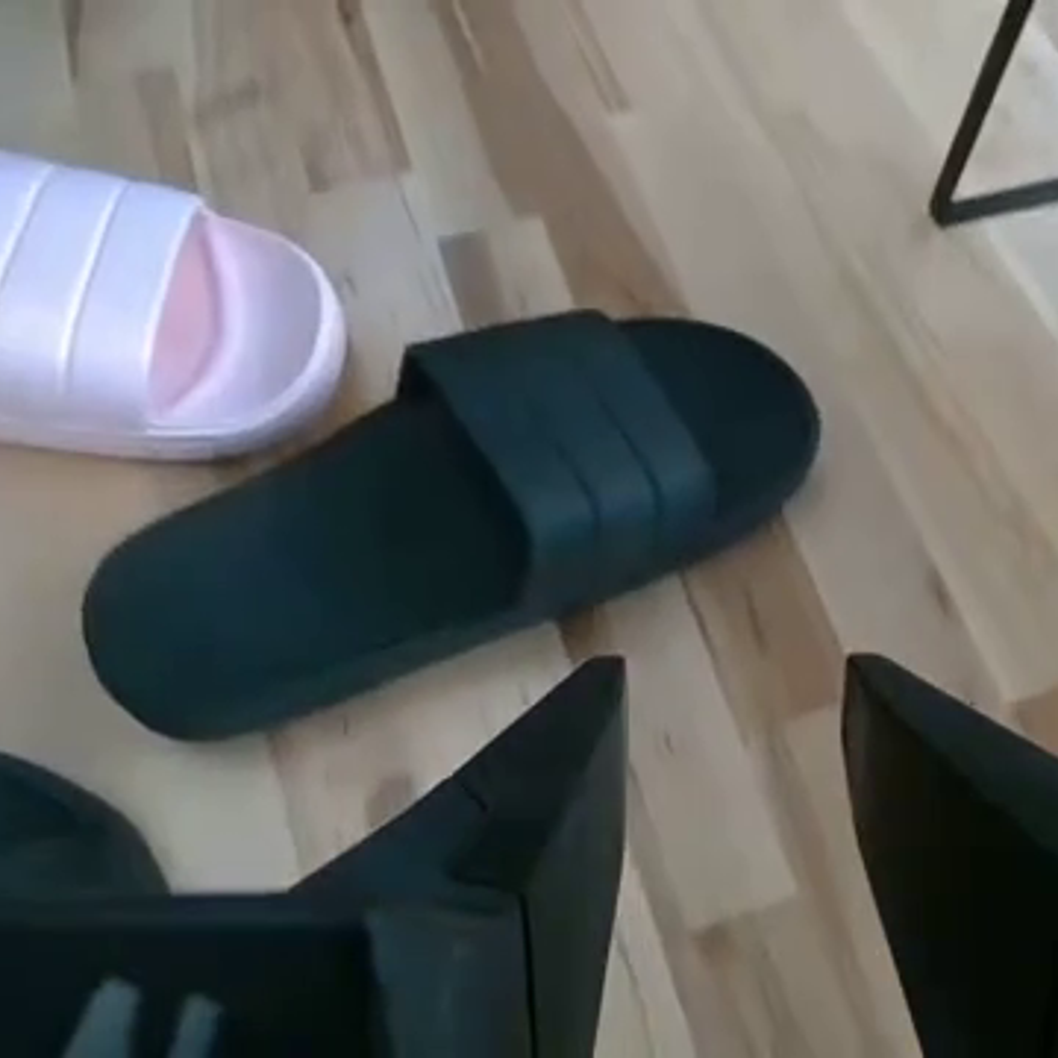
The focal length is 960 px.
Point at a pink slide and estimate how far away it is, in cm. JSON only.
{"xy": [57, 312], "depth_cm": 30.4}
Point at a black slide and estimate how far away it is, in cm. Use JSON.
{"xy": [586, 445], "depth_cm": 28.5}
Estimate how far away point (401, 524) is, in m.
0.300
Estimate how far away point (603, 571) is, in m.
0.295
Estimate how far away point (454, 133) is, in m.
0.417
